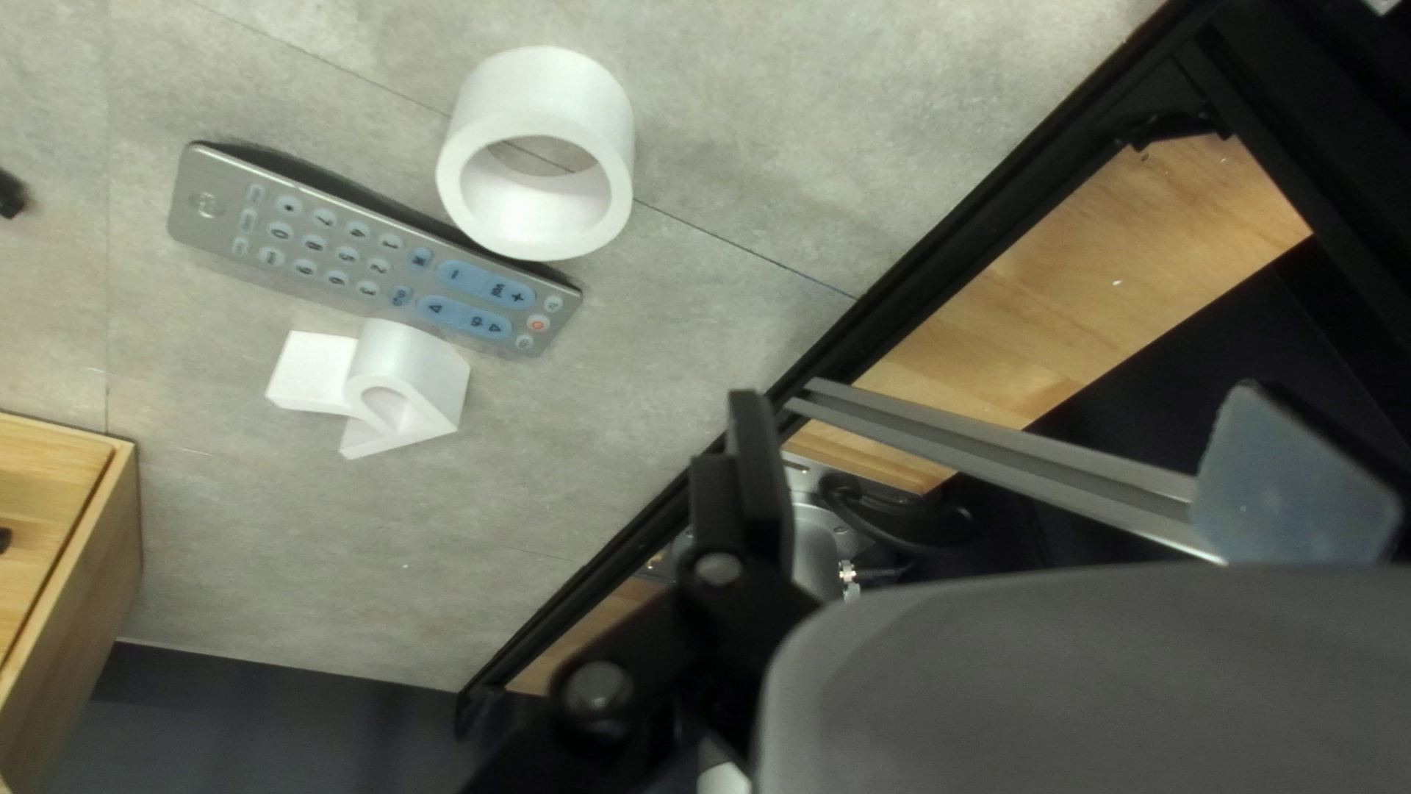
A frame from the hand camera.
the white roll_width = 6.2 cm
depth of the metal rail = 28.0 cm
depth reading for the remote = 30.8 cm
